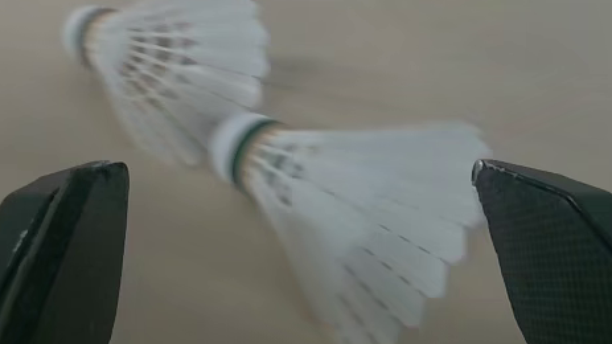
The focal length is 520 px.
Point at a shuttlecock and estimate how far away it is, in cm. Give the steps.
Pixel: (180, 61)
Endpoints: (113, 105), (253, 1)
Size in the image = √((253 − 113)² + (105 − 1)²) = 174 px
Physical size ≈ 6.8 cm
Distance = focal length × physical size ÷ size in the image = 520 × 6.8 ÷ 174 = 20.3 cm
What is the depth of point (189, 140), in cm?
18.2
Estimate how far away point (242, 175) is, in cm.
15.9
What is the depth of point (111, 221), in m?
0.089
